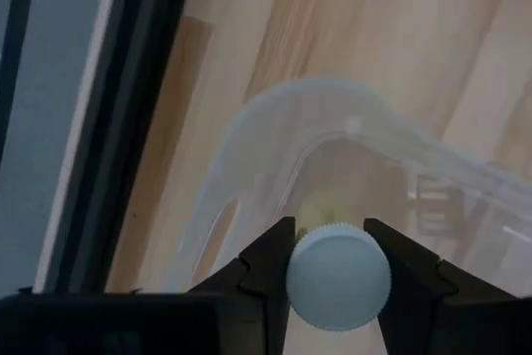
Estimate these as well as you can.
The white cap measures 2.4 centimeters across.
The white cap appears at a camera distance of 7.3 centimeters.
